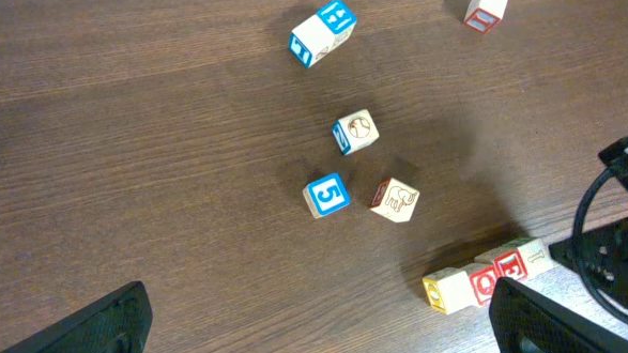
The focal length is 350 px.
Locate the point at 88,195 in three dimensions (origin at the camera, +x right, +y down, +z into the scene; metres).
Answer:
(-0.193, 0.016, 0.300)

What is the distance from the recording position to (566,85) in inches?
16.20

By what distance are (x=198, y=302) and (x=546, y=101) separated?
0.435 meters

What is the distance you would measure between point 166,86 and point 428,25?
0.292m

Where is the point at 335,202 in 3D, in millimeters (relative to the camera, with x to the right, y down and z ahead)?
(19, 23, 302)

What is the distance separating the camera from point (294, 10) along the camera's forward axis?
0.367 m

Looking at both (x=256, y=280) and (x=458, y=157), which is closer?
(x=256, y=280)

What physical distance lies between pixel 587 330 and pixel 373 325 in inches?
10.72

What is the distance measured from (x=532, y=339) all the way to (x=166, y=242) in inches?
11.36

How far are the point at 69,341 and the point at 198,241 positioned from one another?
248 mm

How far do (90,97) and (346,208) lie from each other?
0.834 ft

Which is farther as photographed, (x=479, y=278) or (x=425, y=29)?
(x=425, y=29)

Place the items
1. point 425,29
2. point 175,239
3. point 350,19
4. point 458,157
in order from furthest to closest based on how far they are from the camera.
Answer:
1. point 425,29
2. point 458,157
3. point 350,19
4. point 175,239

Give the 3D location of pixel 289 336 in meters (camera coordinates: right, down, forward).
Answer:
(-0.021, 0.140, 0.304)

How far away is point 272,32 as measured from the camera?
35.8 cm

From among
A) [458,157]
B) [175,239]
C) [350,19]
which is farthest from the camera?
[458,157]

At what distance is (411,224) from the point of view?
1.126 feet

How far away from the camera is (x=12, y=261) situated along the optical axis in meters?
0.281

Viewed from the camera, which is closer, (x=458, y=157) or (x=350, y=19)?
(x=350, y=19)

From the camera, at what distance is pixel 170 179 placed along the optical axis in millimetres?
314

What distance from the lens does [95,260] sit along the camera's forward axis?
29.1 cm

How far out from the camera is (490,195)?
14.34 inches

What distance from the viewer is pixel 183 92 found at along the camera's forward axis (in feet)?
1.084
